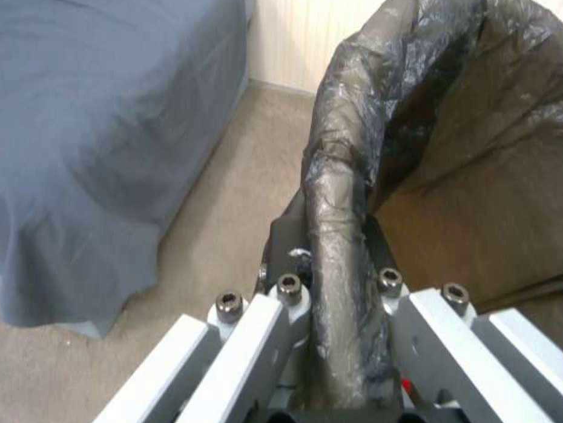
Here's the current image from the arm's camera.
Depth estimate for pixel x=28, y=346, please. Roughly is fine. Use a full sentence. Pixel x=28, y=346 appears at a camera distance of 52 cm.
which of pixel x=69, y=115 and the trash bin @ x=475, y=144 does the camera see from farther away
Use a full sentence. Between pixel x=69, y=115 and the trash bin @ x=475, y=144, the more distant from the lens is pixel x=69, y=115.
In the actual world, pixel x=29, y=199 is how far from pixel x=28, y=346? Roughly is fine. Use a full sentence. The distance from pixel x=29, y=199 to pixel x=28, y=346 is 32 cm.
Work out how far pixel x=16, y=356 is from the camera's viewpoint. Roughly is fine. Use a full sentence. The photo places pixel x=16, y=356 at a depth of 51 cm.
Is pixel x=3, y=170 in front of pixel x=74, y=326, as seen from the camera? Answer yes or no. Yes.
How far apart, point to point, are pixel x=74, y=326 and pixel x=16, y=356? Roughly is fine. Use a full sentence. A straight line from pixel x=74, y=326 to pixel x=16, y=356 would be 10 cm long.
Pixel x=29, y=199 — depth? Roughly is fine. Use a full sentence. Pixel x=29, y=199 has a depth from the camera of 33 cm.
